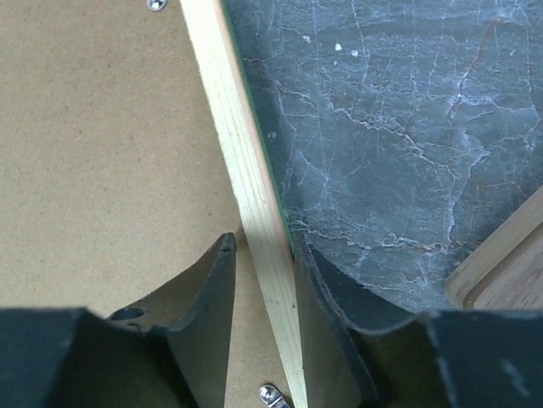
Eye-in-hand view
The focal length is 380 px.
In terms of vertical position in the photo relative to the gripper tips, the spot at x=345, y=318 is further down.
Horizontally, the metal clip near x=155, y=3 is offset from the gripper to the left.
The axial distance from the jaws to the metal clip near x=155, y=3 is 7.7 cm.
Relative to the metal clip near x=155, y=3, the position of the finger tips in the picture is lower.
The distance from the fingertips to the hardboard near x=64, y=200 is 8.6 cm.
